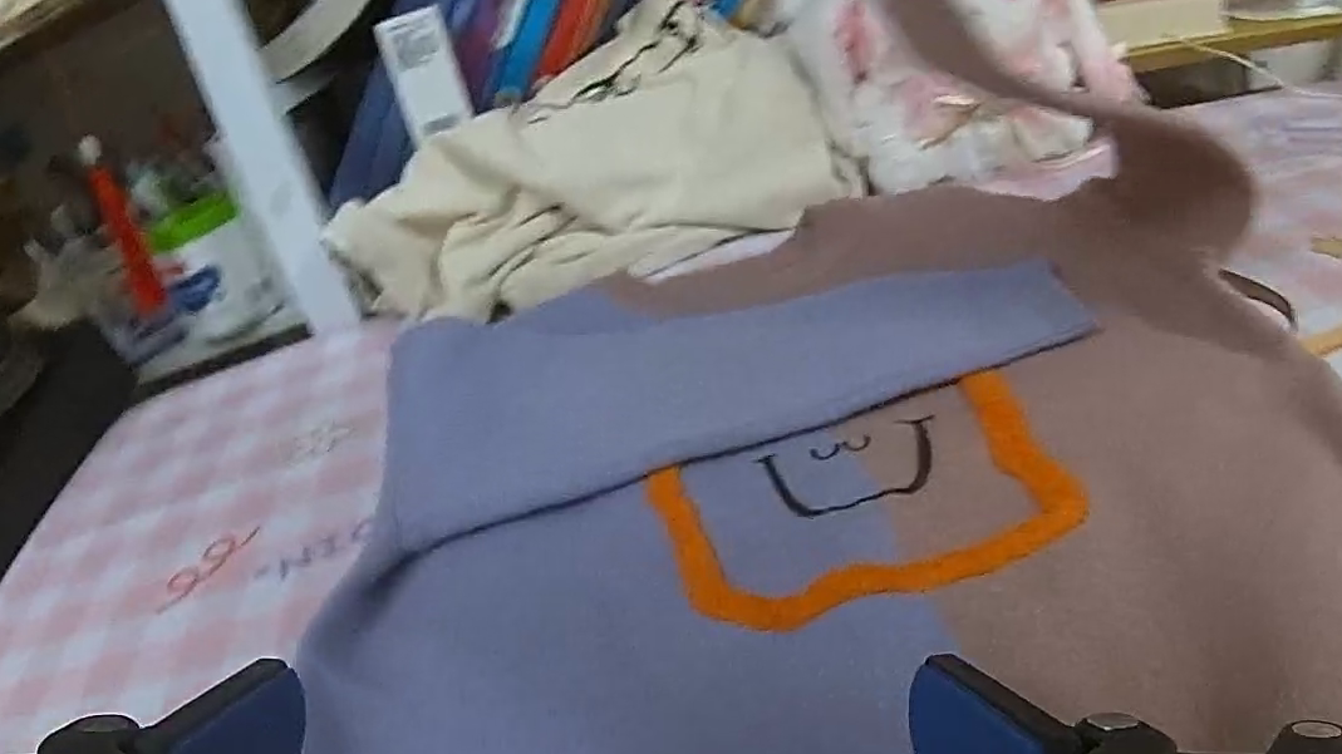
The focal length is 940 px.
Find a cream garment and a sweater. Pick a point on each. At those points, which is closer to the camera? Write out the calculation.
Cream garment: pixel (687, 137), depth ≈ 55.8 cm
Sweater: pixel (681, 533), depth ≈ 32.2 cm
Depths: 32.2 < 55.8
Closer to the camera: sweater
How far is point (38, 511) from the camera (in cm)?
52.0
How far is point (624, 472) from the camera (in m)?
0.356
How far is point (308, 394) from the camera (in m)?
0.546
